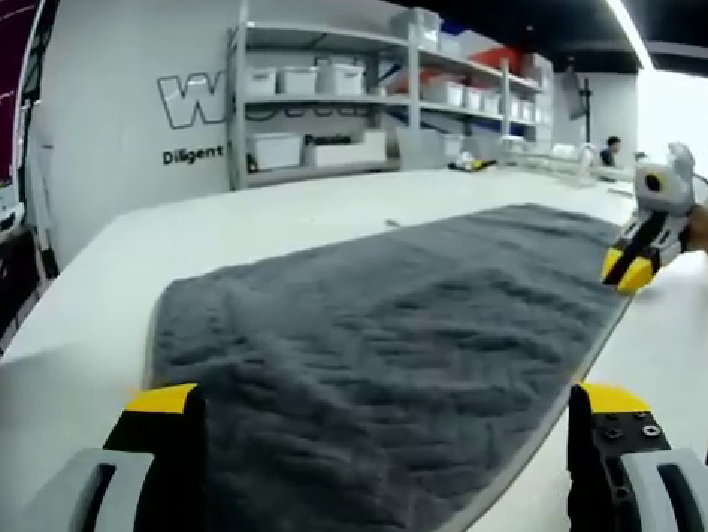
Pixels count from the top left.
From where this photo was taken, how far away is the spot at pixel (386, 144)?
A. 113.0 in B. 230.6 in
A
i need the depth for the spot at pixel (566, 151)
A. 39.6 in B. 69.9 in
A
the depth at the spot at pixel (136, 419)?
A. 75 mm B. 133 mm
A
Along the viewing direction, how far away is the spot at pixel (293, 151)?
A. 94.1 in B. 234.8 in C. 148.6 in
A
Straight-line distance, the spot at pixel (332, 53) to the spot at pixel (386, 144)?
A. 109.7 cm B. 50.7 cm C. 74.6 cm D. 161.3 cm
A
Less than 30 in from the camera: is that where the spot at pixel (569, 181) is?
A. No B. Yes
A
